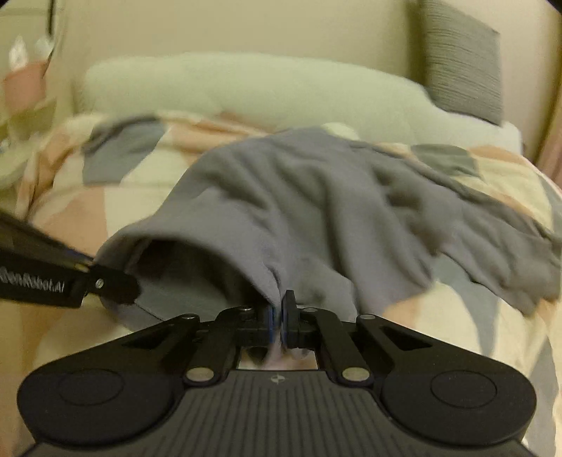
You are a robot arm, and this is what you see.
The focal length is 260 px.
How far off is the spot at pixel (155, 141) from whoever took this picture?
Depth: 287 millimetres.
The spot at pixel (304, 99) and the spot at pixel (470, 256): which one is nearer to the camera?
That would be the spot at pixel (470, 256).
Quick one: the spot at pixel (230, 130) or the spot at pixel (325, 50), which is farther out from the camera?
The spot at pixel (325, 50) is more distant.
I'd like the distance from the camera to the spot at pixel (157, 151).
Its depth is about 282 millimetres.
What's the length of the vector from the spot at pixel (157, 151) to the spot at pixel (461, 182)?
About 423 millimetres, straight-line.
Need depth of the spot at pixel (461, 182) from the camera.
Its depth is about 316 millimetres.
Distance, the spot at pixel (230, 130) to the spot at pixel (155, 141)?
Just about 104 millimetres.
